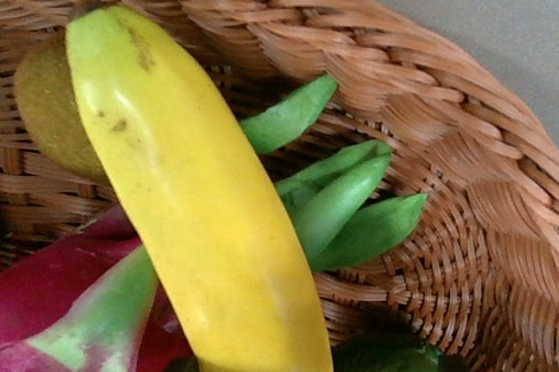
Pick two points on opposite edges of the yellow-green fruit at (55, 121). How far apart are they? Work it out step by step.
Physical size: about 3.9 cm
Opposite edges: (34, 48), (70, 171)
Size in the image = sqrt((70 - 34)^2 + (171 - 48)^2) = 128 px
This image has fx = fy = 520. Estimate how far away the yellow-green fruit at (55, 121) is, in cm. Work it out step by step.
Depth = focal length * physical size / size in the image = 520 * 3.9 / 128 = 15.8 cm
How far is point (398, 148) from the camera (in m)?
0.199
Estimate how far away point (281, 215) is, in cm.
14.3
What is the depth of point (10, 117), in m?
0.216
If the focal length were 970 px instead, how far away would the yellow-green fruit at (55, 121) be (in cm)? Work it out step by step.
Depth = focal length * physical size / size in the image = 970 * 3.9 / 128 = 29.6 cm
